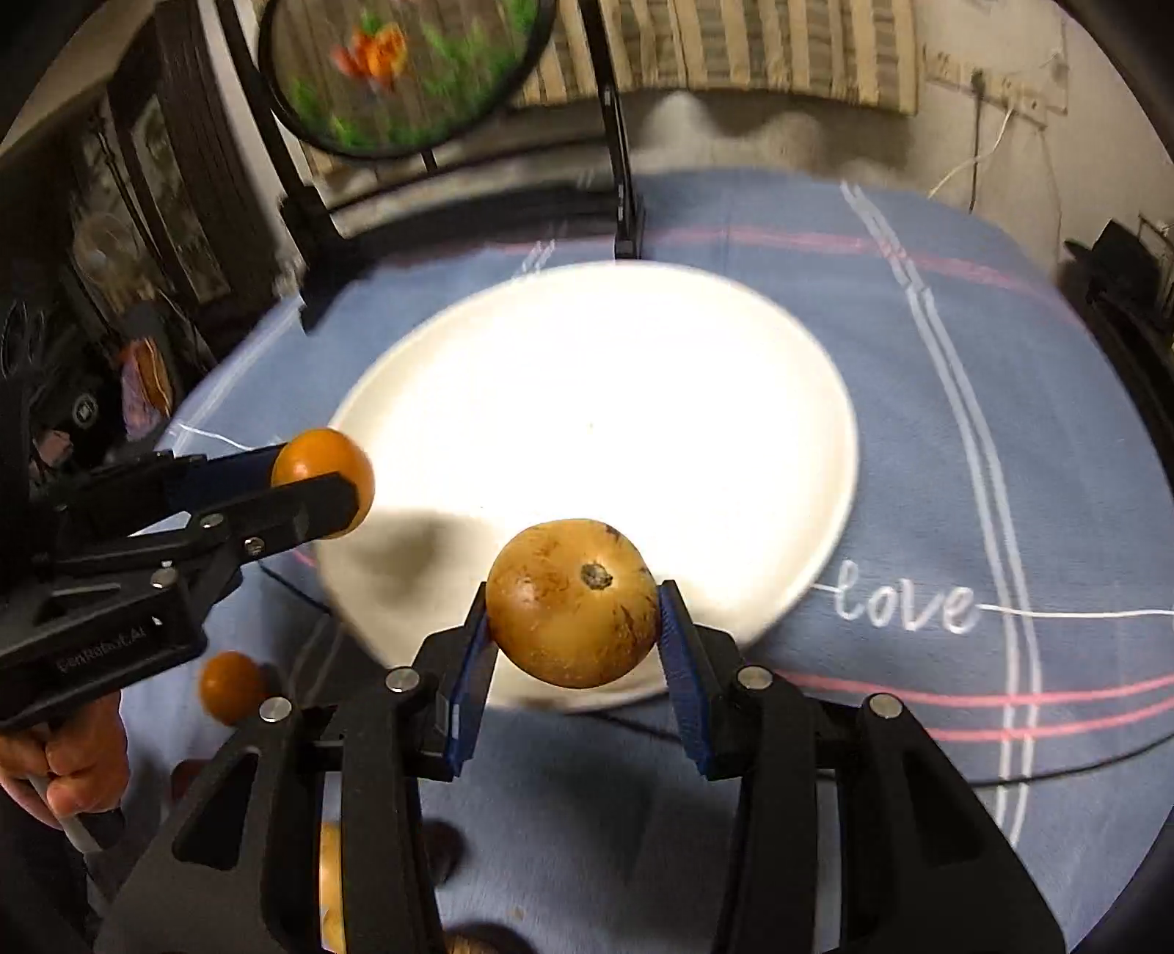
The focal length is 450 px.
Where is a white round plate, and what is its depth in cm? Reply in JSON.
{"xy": [658, 402], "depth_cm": 22.4}
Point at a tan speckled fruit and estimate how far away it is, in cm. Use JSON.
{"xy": [572, 610], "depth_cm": 9.8}
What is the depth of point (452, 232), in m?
0.379
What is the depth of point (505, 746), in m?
0.143
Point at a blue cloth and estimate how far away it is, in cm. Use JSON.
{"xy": [605, 853], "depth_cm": 11.2}
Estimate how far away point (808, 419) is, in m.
0.179
